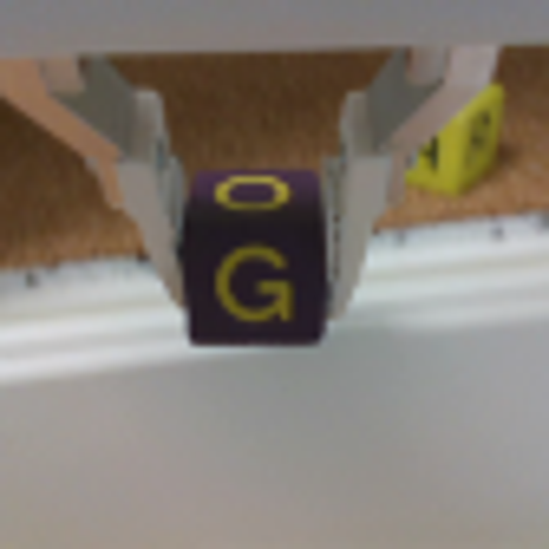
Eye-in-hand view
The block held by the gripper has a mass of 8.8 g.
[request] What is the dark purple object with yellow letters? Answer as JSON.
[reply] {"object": "letter block"}
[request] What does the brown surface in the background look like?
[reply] It looks like a brown, speckled surface similar to cork or carpet.
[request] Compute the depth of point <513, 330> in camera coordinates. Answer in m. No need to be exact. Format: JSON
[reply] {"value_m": 0.24}
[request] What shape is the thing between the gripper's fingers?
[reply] It is a cube with slightly rounded edges.
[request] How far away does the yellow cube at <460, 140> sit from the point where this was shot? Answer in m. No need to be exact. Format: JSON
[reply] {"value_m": 0.26}
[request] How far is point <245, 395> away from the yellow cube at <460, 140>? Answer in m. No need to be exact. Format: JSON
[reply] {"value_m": 0.12}
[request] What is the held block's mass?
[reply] 8.8 g
